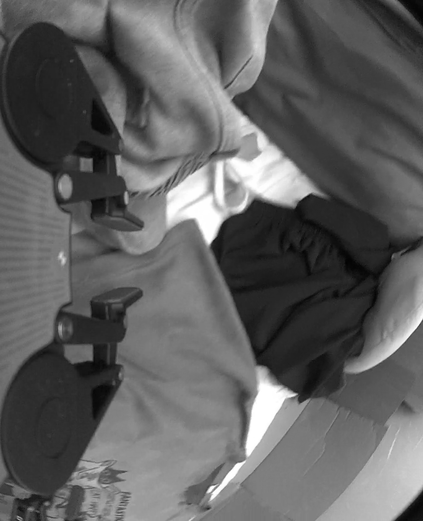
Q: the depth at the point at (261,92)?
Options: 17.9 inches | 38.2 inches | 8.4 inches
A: 8.4 inches
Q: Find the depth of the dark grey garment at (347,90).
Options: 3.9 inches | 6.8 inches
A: 6.8 inches
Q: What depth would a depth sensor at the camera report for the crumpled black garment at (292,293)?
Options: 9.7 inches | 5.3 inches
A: 9.7 inches
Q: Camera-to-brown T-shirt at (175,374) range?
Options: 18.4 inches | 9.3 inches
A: 9.3 inches
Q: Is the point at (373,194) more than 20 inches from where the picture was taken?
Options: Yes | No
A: No
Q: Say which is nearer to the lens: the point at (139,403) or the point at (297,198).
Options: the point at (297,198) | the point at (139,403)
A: the point at (139,403)
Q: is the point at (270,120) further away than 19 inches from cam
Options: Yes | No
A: No
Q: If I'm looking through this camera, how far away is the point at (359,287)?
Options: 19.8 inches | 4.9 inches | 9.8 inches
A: 9.8 inches
